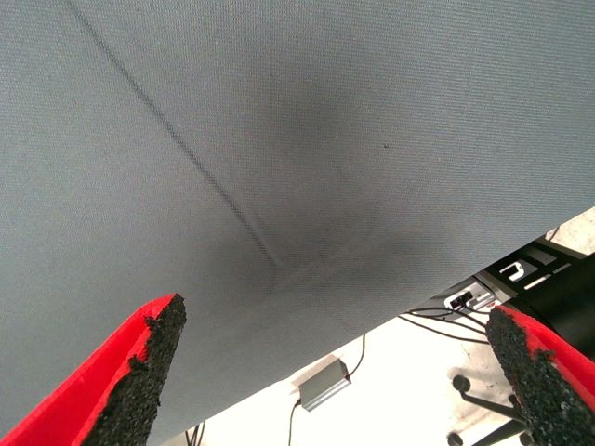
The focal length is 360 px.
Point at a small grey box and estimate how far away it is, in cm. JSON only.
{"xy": [323, 389], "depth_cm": 135.7}
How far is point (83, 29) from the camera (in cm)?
12.3
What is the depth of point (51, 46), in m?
0.12
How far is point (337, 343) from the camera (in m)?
0.20
